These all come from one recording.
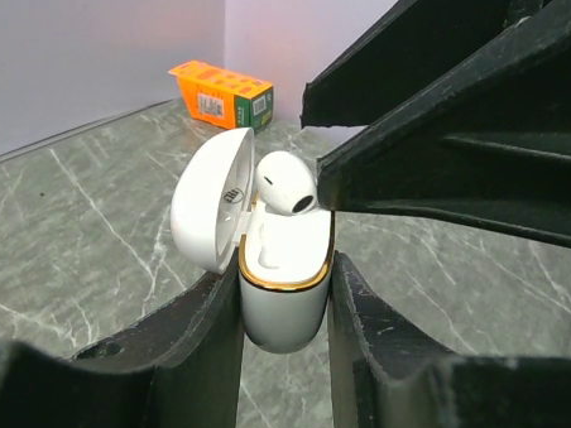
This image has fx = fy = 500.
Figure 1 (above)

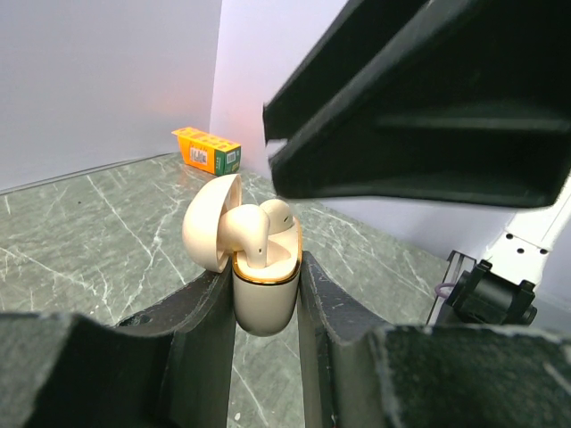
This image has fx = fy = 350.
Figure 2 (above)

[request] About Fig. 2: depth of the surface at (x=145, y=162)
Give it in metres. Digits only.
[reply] 0.835
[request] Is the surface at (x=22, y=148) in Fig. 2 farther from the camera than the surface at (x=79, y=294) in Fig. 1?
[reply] Yep
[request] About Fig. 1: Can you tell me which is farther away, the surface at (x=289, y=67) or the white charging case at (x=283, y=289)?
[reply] surface at (x=289, y=67)
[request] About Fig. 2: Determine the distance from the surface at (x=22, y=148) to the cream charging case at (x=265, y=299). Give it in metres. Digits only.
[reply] 0.737
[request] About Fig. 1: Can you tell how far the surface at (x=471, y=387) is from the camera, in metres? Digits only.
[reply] 0.033
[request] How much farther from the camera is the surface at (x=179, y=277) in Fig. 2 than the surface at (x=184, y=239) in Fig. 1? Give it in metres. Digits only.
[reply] 0.409
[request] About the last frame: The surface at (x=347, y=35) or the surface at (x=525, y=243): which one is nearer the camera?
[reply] surface at (x=347, y=35)
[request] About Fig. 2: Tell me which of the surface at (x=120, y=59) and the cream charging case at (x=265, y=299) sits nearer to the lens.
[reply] cream charging case at (x=265, y=299)
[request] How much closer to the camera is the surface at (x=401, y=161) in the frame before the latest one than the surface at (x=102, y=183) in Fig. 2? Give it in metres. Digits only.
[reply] 0.592
